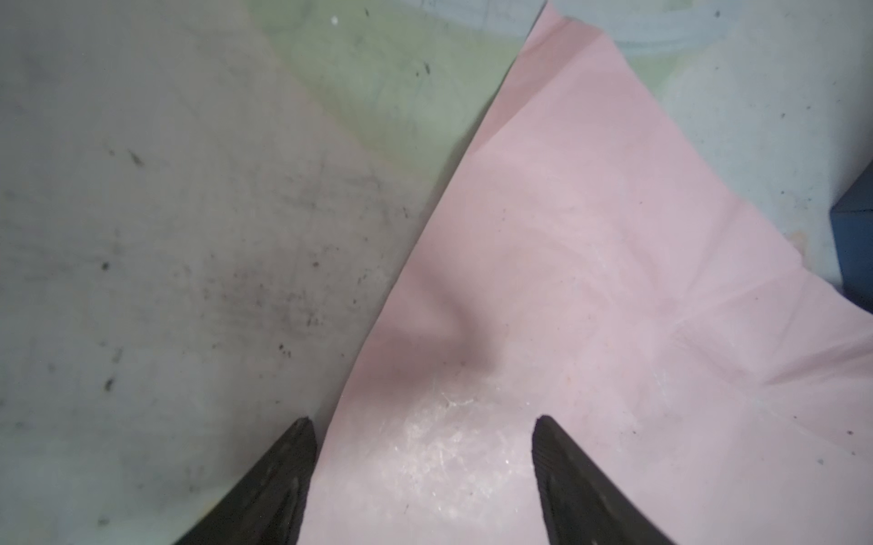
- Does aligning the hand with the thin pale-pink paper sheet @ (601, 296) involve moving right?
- Yes.
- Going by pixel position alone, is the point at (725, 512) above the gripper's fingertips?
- No.
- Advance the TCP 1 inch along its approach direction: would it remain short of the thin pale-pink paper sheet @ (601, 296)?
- Yes.
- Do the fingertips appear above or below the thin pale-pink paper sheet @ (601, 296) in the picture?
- Below.
